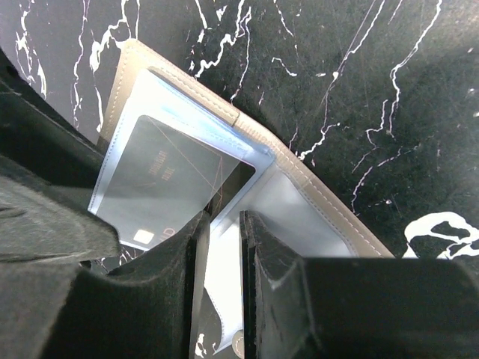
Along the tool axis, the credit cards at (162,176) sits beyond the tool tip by 1 cm.
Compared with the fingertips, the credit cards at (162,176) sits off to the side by 3 cm left.
